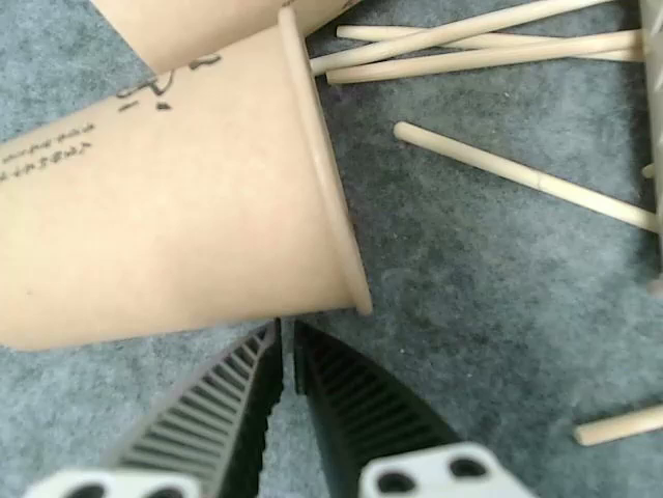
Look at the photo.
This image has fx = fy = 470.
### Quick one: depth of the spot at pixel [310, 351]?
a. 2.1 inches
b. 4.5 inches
b

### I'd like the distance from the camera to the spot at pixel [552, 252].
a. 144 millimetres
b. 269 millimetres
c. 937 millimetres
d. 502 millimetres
a

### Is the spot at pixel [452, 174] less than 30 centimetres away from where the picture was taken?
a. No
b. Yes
b

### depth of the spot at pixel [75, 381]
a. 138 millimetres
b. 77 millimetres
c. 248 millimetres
a

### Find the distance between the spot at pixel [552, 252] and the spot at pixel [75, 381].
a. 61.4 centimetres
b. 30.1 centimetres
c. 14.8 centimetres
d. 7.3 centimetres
c

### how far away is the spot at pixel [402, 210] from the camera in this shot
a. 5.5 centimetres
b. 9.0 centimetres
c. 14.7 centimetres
c

